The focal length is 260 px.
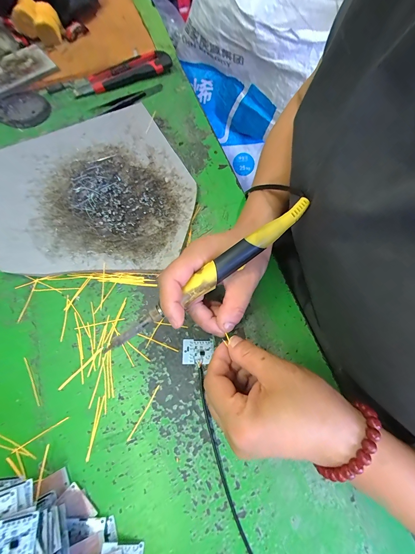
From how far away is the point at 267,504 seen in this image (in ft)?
0.725

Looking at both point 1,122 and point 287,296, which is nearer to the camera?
point 287,296

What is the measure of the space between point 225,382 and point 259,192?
19.4 centimetres

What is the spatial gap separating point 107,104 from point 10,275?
308 mm

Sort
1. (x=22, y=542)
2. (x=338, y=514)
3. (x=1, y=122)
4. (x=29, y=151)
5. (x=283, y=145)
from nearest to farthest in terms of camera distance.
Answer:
(x=22, y=542), (x=338, y=514), (x=283, y=145), (x=29, y=151), (x=1, y=122)

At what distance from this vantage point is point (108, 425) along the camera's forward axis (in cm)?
24.5

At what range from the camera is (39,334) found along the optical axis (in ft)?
0.919

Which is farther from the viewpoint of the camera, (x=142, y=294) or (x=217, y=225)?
(x=217, y=225)

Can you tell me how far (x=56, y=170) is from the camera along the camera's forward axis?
357mm

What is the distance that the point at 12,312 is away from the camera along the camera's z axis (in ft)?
0.952

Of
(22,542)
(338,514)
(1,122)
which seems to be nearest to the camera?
(22,542)

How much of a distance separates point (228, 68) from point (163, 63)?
33.5cm

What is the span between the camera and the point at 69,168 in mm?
360

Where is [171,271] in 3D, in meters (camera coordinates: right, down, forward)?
(-0.028, -0.004, 0.205)

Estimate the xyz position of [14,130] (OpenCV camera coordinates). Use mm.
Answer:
(-294, -224, 400)

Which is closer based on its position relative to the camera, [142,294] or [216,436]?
[216,436]

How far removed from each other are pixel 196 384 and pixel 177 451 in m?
0.058

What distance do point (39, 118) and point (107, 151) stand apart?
147 mm

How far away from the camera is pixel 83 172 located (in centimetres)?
35.4

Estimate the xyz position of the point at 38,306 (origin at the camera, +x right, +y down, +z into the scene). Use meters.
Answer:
(-0.190, 0.033, 0.293)

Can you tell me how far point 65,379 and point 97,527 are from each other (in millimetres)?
123

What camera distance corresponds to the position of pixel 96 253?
30.6cm

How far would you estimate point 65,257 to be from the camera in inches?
11.96
